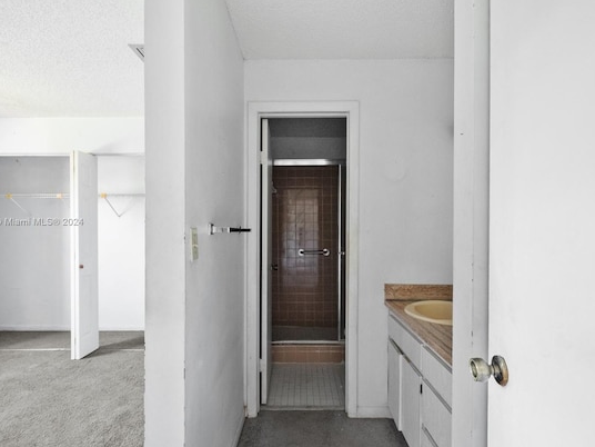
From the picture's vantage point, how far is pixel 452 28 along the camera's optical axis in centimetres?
202

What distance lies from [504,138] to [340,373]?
2782 mm

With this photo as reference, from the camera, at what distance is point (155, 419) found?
1.16 metres

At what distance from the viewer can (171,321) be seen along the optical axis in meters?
1.16

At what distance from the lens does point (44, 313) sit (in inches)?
168

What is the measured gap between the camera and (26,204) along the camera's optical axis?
424 cm

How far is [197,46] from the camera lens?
1.29m

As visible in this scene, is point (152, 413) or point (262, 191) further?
point (262, 191)

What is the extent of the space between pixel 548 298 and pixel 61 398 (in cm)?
315

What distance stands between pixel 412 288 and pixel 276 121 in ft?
7.18

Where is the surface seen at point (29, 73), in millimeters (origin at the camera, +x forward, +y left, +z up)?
(2583, 1909, 1063)

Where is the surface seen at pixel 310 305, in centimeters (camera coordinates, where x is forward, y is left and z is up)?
(438, -15, -98)

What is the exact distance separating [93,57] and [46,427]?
2343mm

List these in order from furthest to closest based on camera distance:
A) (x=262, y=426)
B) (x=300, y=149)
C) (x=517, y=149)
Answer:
(x=300, y=149)
(x=262, y=426)
(x=517, y=149)

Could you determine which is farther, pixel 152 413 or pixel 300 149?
pixel 300 149

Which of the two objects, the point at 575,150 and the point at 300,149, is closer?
the point at 575,150

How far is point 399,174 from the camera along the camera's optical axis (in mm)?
2374

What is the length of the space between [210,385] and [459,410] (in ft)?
3.02

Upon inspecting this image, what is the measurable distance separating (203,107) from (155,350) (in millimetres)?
882

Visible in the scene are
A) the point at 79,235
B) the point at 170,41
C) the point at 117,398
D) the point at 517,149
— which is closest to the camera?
the point at 517,149

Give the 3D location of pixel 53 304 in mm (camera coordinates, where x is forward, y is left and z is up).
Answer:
(4267, 2861, -945)

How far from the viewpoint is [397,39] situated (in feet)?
7.01

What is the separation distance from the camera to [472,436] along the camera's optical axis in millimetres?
965
